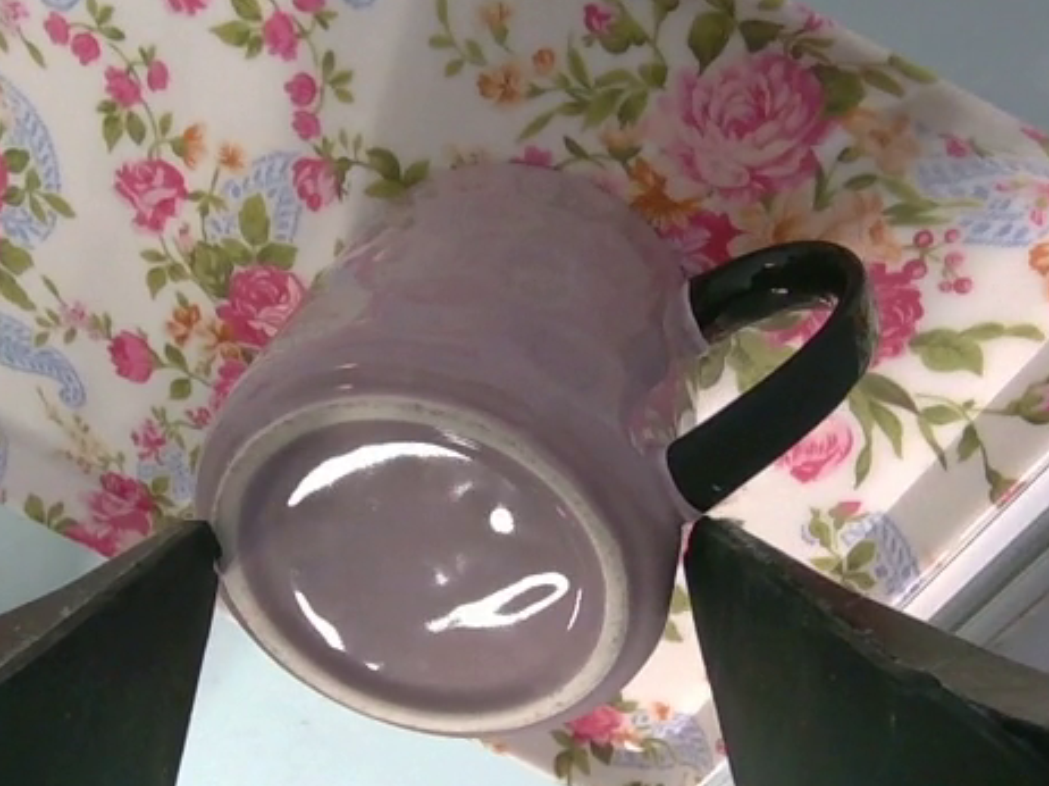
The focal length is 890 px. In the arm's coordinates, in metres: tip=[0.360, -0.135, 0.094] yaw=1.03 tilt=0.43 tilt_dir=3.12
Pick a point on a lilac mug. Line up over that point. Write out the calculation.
Lilac mug: pixel (448, 498)
Spot straight below the gripper: (449, 535)
Offset right in the picture ~ 0.002 m
Offset up in the picture ~ 0.015 m
Picture right, in the arm's axes = (cos(yaw), sin(yaw)) = (cos(1.03), sin(1.03)) = (0.515, 0.857)
Picture up, in the arm's axes = (-sin(yaw), cos(yaw)) = (-0.857, 0.515)
Move = offset right * picture right + offset up * picture up = 0.002 * (0.515, 0.857) + 0.015 * (-0.857, 0.515) = (-0.012, 0.009) m
New position = tip + move = (0.360, -0.135) + (-0.012, 0.009) = (0.348, -0.126) m
Distance to move = sqrt((-0.012)**2 + 0.009**2) = 0.015 m
Lined up already (within 0.02 m)? 0.015 < 0.02, so yes
